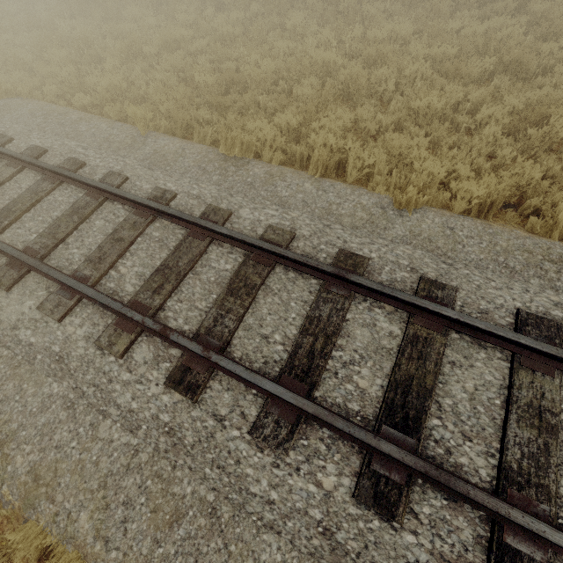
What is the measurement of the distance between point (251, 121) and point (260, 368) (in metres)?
5.26

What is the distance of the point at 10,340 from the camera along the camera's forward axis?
363 cm

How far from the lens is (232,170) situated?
5117 millimetres

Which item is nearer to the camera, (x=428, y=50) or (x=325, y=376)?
(x=325, y=376)

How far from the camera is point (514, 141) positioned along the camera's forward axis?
572cm

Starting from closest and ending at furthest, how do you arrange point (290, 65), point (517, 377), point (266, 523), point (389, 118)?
point (266, 523) < point (517, 377) < point (389, 118) < point (290, 65)

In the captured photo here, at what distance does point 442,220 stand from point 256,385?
140 inches

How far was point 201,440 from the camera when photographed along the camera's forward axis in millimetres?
2836

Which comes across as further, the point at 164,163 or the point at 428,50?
the point at 428,50

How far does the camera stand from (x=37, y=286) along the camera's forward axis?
12.9 ft

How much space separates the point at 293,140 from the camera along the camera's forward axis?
6.18 metres

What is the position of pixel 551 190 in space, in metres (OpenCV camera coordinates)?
(4.34, -1.47, 4.53)

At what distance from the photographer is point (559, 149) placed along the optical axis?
5434 mm

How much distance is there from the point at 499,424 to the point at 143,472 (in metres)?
3.53

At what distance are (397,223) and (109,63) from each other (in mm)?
8860

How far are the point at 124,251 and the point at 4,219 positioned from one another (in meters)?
2.35

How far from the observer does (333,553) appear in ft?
7.84

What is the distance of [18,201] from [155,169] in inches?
89.9

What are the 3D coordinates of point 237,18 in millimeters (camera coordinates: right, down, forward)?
(-1541, -9140, 9766)

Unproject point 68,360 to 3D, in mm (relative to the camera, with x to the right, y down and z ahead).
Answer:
(-2564, 946, 3383)

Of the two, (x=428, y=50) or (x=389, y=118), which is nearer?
(x=389, y=118)

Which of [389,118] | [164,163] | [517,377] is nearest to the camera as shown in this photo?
[517,377]

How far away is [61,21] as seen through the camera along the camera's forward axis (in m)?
10.2
